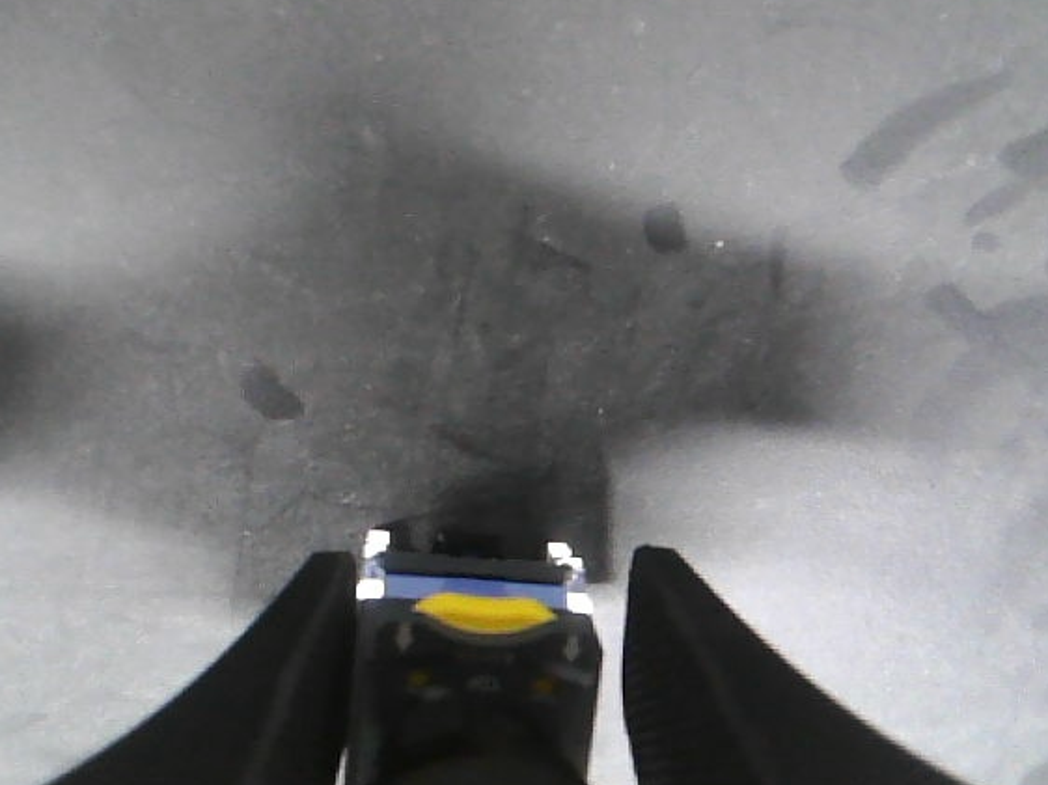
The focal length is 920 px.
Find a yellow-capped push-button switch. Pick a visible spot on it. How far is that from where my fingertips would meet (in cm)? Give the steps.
Where the fingertips would meet: at (491, 620), depth ~ 12.0 cm
Yellow-capped push-button switch: at (474, 614), depth ~ 10.1 cm
Ahead = object depth - fingertip depth = 10.1 - 12.0 = -1.9 cm
Right of the fingertips ~ -0.2 cm
Down from the fingertips ~ -0.6 cm
Straight-line distance = sqrt(ahead**2 + right**2 + down**2) = sqrt((-1.9)**2 + (-0.2)**2 + (-0.6)**2) = 2.0 cm
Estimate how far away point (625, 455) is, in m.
0.138
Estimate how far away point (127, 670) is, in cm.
13.9
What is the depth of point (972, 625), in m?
0.146
